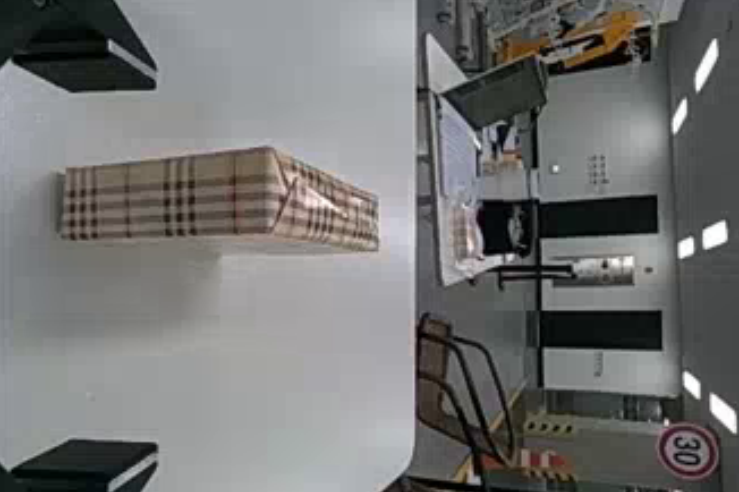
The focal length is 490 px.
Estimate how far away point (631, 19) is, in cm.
546.1
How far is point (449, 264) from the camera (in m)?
1.205
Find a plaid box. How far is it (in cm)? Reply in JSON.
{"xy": [177, 198], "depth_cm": 18.4}
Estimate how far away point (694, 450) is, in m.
4.124
